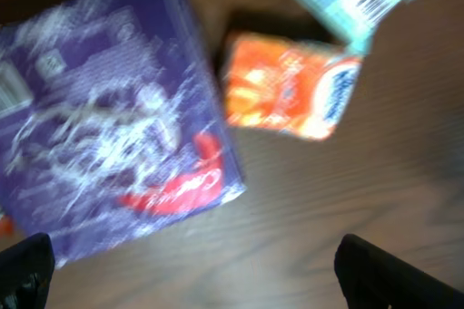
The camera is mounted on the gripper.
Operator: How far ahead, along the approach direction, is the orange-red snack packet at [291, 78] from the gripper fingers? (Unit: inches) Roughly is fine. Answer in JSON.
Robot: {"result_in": 4}
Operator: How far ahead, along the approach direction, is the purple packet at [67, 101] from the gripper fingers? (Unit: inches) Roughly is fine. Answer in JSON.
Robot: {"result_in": 2}
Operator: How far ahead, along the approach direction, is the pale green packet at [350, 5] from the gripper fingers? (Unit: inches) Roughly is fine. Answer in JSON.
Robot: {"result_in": 4}
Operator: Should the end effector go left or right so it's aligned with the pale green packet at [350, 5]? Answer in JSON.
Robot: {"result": "right"}
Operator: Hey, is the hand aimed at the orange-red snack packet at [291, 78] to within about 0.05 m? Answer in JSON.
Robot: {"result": false}
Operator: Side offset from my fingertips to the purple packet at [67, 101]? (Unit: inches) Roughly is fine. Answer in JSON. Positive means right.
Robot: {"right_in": -2}
